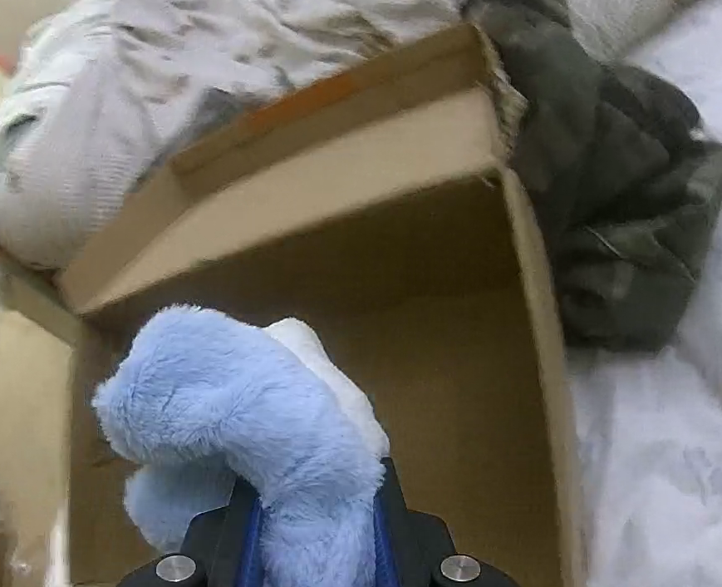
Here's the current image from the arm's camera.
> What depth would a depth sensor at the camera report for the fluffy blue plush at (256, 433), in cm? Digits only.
9.5
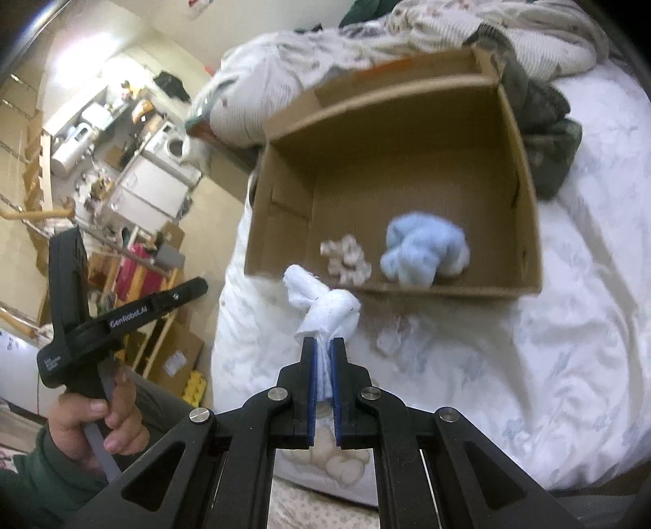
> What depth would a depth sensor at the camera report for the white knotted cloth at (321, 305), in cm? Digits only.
13.3
